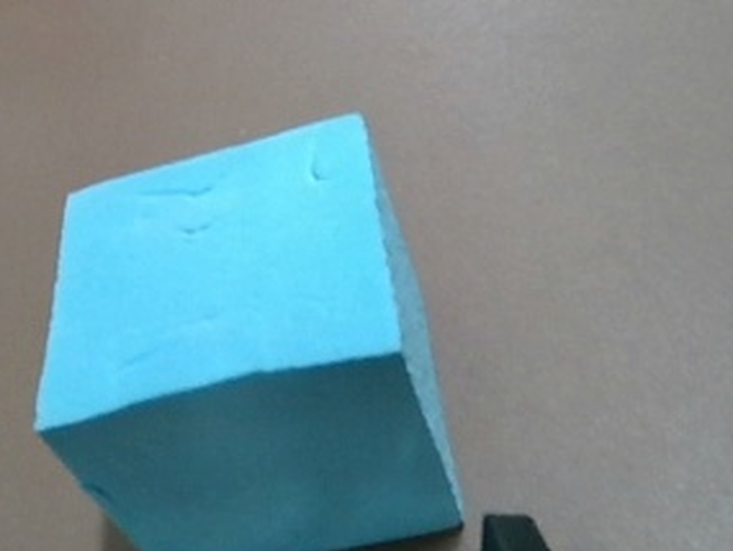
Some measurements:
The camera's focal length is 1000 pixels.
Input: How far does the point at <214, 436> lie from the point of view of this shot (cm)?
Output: Approx. 17.5 cm.
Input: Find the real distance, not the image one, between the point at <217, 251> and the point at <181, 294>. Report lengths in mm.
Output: Approx. 11 mm.
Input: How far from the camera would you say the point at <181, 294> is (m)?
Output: Approx. 0.179 m.
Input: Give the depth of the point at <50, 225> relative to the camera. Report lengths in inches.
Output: Approx. 11.5 in.
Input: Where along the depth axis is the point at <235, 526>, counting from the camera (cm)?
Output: Approx. 19.5 cm.
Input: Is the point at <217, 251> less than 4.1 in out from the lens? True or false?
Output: False.
